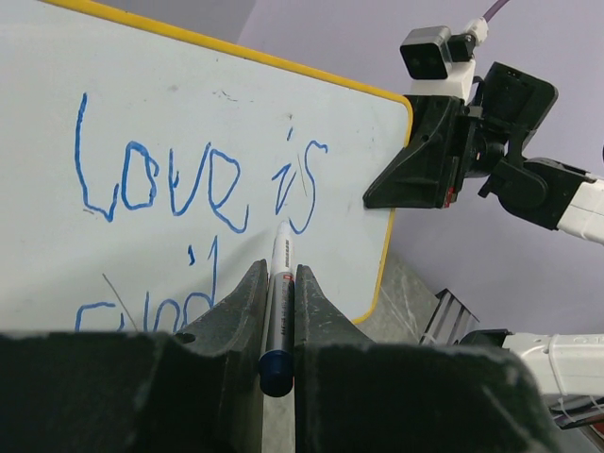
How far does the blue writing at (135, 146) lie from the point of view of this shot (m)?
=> 0.19 metres.
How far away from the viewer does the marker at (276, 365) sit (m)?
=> It's 0.09 metres away.
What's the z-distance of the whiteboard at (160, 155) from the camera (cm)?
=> Roughly 20 centimetres.
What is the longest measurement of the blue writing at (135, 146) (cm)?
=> Best guess, 3 centimetres.
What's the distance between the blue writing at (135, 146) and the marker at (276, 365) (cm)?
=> I get 15 centimetres.
